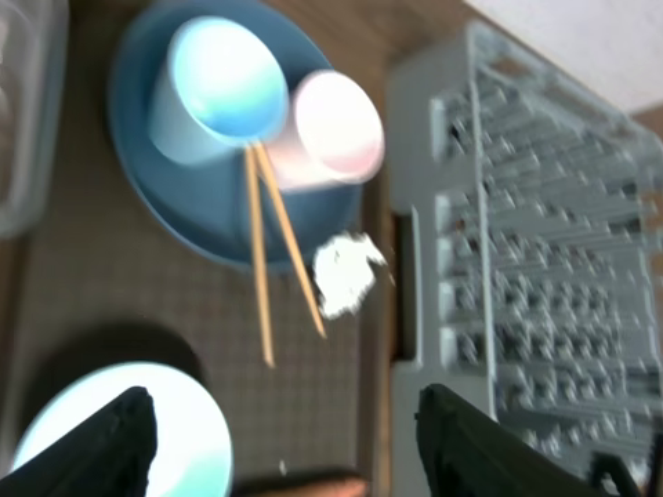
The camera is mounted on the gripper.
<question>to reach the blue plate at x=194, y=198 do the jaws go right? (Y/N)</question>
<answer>N</answer>
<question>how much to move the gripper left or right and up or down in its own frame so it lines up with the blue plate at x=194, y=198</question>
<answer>6.6 cm to the left / 4.1 cm down</answer>
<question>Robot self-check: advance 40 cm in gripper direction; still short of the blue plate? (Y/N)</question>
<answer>N</answer>
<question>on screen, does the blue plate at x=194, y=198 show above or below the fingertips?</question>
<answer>above</answer>
